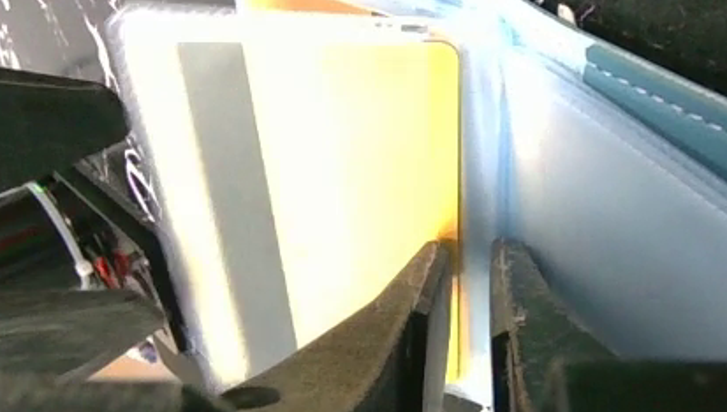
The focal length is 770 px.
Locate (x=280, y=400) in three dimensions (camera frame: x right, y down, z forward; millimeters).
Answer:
(-7, 18, 74)

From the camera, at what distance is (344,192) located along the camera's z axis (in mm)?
151

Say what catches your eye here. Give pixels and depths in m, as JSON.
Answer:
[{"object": "tan-orange credit card", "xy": [338, 150], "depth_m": 0.146}]

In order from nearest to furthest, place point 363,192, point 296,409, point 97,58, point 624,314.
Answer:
point 296,409 → point 624,314 → point 363,192 → point 97,58

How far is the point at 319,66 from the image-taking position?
0.450 ft

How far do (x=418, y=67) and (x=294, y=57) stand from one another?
22 mm

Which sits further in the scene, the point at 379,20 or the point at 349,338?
the point at 379,20

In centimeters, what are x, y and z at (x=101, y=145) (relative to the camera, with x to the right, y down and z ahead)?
(-6.2, -1.5, 19.9)

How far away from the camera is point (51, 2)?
1.053 ft

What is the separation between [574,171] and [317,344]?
0.162 ft

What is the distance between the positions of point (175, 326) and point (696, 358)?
31.5 cm

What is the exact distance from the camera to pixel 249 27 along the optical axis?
0.452ft

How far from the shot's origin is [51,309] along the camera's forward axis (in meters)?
0.148

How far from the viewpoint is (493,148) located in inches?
5.27

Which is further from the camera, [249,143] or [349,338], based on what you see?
[249,143]

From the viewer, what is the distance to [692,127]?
0.097 metres

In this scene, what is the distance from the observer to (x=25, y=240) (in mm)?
413

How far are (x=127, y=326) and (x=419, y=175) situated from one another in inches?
2.43
